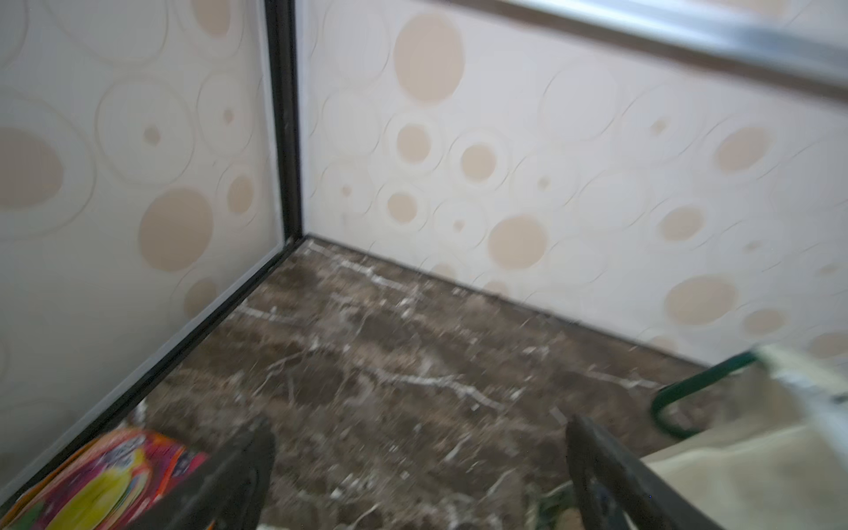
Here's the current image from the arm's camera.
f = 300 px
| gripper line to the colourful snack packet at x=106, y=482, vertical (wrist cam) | Down 16.7 cm. |
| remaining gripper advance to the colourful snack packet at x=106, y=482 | 7.7 cm. |
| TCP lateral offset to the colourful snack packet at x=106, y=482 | Left 25.4 cm. |
